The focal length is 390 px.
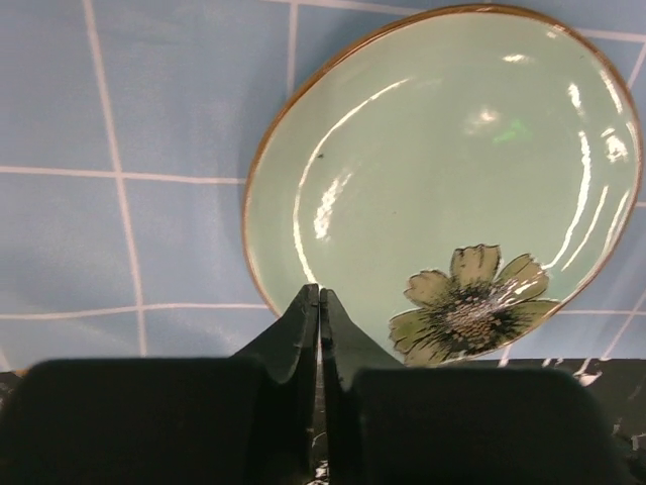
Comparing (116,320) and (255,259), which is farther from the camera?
(116,320)

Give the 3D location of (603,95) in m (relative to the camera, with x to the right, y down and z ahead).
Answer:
(0.134, -0.072, 0.187)

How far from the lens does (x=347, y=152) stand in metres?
0.191

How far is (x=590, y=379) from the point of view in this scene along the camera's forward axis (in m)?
0.312

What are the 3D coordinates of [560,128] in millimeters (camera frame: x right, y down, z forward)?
(119, -59, 196)

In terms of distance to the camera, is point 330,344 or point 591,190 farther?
point 591,190

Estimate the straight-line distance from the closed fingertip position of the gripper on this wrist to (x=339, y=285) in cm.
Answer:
8.1

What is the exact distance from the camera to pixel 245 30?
16.5 centimetres

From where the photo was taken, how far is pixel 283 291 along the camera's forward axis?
226 mm

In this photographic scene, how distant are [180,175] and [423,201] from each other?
0.414 ft

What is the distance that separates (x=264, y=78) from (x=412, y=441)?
0.573 feet

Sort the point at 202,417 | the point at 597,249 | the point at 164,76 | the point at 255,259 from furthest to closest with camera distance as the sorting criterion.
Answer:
the point at 597,249 → the point at 255,259 → the point at 164,76 → the point at 202,417

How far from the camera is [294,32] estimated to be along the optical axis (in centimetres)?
16.7

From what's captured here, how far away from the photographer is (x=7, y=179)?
19.0 centimetres

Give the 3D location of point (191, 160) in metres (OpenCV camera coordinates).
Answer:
(-0.065, -0.042, 0.192)

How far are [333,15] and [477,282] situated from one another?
0.166 m

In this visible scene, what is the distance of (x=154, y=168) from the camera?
193mm

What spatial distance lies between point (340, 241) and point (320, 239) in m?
0.011

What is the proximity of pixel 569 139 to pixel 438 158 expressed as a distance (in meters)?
0.069

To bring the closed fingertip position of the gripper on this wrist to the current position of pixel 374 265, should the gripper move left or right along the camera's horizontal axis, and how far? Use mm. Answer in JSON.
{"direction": "right", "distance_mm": 31}

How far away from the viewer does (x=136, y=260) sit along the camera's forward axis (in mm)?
220

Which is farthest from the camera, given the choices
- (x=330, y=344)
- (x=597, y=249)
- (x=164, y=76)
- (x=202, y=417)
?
(x=597, y=249)

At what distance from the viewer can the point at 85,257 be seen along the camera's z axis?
216 mm

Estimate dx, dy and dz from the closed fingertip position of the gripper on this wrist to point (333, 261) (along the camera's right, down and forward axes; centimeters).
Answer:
(0.7, -1.1, 7.2)

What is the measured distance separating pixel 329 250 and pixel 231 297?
2.70 inches

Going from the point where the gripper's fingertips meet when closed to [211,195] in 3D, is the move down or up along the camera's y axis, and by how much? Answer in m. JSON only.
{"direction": "up", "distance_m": 0.045}

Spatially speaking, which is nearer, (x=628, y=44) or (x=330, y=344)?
(x=330, y=344)
